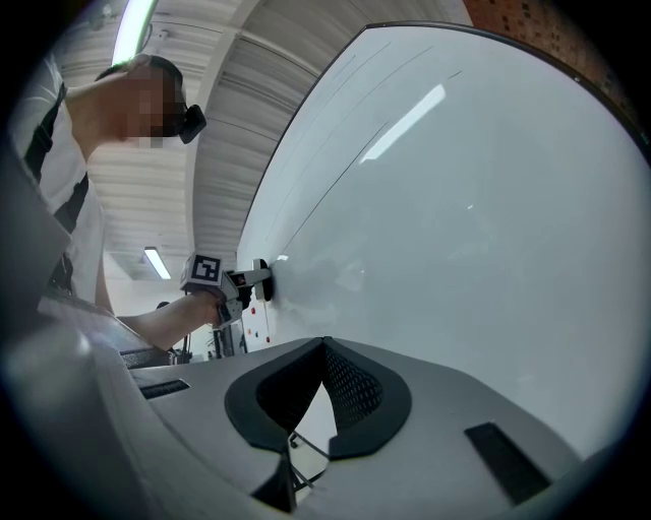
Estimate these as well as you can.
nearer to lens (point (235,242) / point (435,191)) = point (435,191)
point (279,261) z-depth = 0.389 m
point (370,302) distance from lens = 0.180 m
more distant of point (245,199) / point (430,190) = point (245,199)
